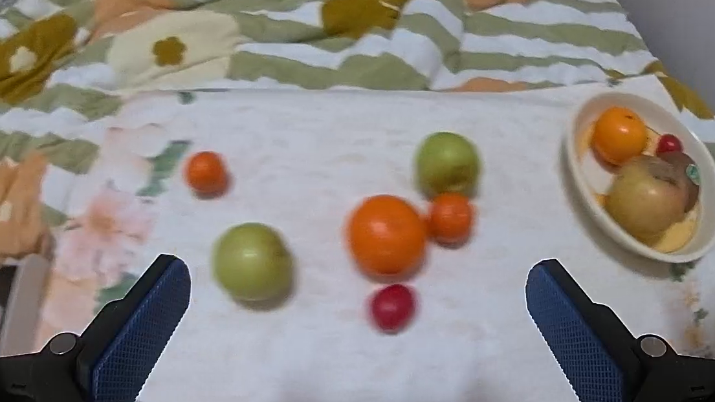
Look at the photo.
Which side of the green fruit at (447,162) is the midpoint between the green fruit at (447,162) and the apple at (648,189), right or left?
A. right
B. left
A. right
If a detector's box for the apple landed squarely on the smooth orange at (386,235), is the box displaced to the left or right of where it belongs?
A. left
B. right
A. left
